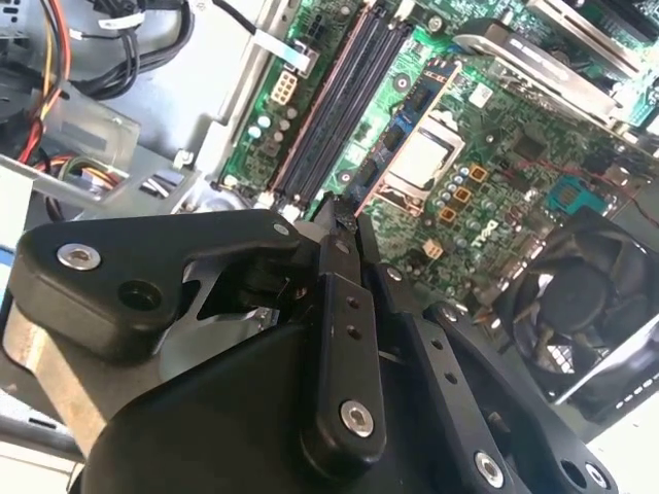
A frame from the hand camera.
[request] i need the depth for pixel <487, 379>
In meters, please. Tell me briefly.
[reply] From the viewpoint of this photo, pixel <487, 379> is 0.098 meters away.
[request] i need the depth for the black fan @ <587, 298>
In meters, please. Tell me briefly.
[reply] From the viewpoint of this photo, the black fan @ <587, 298> is 0.228 meters away.
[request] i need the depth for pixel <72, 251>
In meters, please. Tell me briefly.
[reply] From the viewpoint of this photo, pixel <72, 251> is 0.070 meters away.
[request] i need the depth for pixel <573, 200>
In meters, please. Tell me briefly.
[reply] From the viewpoint of this photo, pixel <573, 200> is 0.290 meters away.
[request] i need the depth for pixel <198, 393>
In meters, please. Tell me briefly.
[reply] From the viewpoint of this photo, pixel <198, 393> is 0.062 meters away.
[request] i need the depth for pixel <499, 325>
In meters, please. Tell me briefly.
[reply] From the viewpoint of this photo, pixel <499, 325> is 0.323 meters away.
